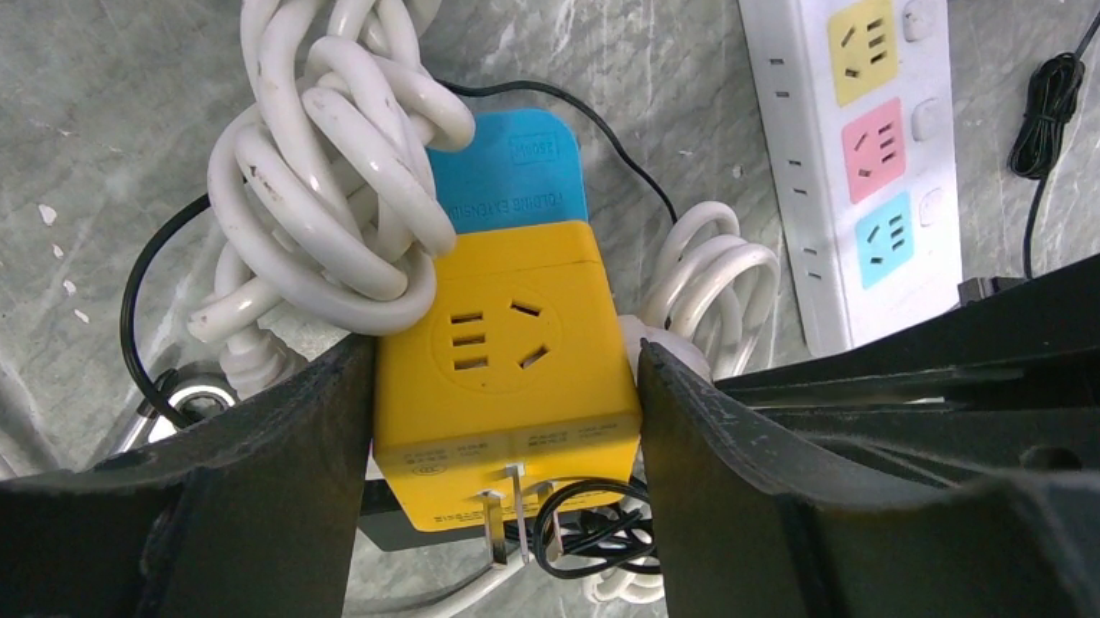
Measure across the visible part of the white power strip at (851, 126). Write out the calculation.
Physical size: about 8.2 cm
Opposite edges: (767, 143), (951, 107)
Size in the image = sqrt((951 - 767)^2 + (143 - 107)^2) = 187 px
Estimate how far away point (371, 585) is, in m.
0.242
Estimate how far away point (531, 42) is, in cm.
20.9
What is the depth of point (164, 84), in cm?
16.8
